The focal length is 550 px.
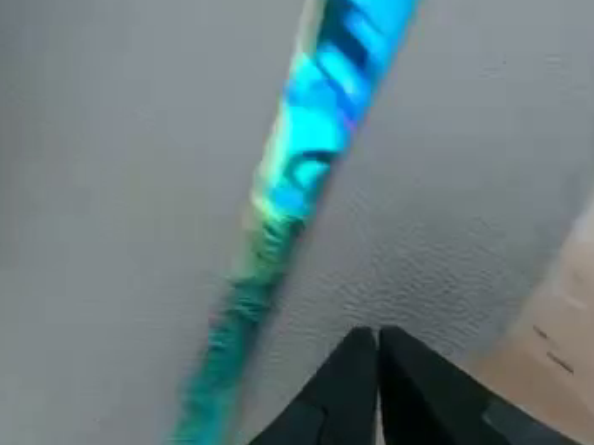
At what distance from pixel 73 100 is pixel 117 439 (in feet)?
0.270

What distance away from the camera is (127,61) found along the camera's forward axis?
0.431 ft

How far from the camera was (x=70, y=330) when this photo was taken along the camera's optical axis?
135 millimetres

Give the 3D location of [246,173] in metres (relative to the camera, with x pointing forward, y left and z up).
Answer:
(0.127, 0.011, 0.011)

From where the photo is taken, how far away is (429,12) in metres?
0.118

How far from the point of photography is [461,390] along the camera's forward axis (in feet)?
0.241

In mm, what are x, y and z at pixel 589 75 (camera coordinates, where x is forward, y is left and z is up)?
(115, -62, 31)

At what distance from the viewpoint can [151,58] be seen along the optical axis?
0.428ft

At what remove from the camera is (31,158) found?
0.135 meters

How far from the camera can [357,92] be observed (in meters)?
0.121

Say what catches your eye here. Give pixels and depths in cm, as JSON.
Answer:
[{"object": "bright teal utensil", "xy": [302, 183], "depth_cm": 12.3}, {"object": "grey placemat", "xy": [31, 198], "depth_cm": 13.5}]

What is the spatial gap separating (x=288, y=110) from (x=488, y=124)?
0.143 feet

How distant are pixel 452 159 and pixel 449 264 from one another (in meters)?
0.023

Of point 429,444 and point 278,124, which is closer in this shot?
point 429,444

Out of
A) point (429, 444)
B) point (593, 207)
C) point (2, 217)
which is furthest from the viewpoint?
point (2, 217)

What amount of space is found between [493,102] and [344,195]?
0.038 metres

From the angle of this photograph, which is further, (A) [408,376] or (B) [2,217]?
(B) [2,217]

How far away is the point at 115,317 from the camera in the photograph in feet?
0.438
